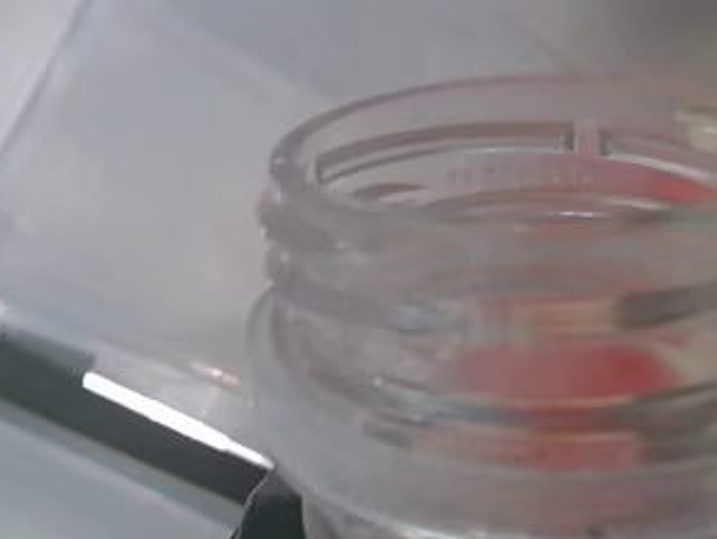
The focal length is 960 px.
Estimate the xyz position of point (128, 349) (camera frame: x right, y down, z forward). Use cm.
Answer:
(-7.3, 2.6, 31.6)

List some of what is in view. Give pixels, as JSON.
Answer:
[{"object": "slim clear plastic juice bottle", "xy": [557, 489]}]

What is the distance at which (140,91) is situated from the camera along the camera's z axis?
0.948 ft

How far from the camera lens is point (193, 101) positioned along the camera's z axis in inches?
11.51

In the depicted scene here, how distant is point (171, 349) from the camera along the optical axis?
313 millimetres

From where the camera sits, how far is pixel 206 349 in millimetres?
312

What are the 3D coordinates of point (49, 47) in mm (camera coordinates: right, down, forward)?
(-86, -62, 288)

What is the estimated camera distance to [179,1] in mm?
299

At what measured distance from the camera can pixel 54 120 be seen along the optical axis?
0.286 metres

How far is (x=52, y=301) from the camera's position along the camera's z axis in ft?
1.012

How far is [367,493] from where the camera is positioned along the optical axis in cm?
6.2
